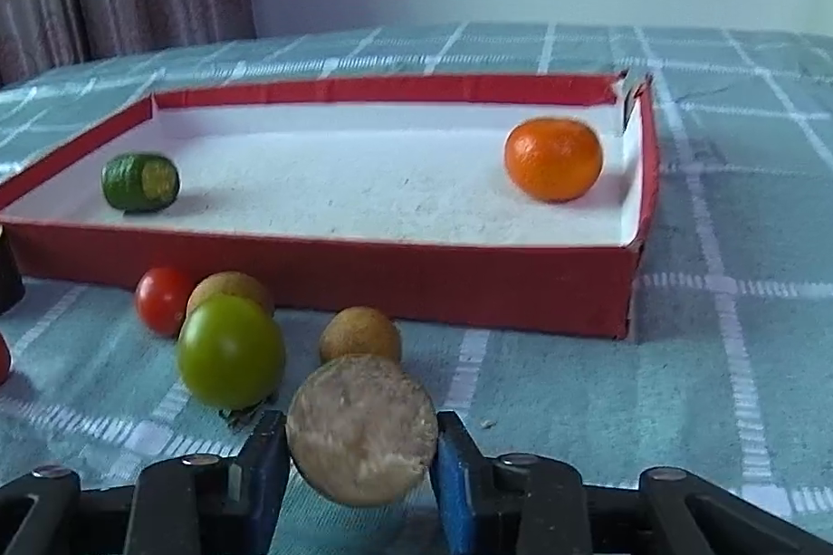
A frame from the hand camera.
**Question:** Please work out how wide the orange is.
**Answer:** I'd estimate 4.5 centimetres.

**Question:** Tell me: the tray or the orange, which is nearer the camera?
**Answer:** The orange sits closer.

